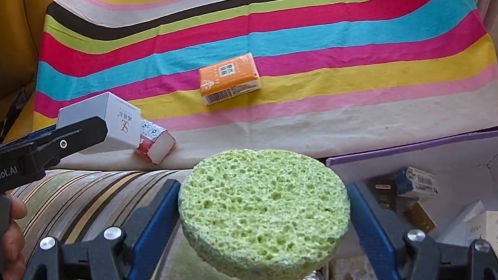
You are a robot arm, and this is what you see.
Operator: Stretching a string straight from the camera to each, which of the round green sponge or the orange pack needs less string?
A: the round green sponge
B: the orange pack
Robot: A
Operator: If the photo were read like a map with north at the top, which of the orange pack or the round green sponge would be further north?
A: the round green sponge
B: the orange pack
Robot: B
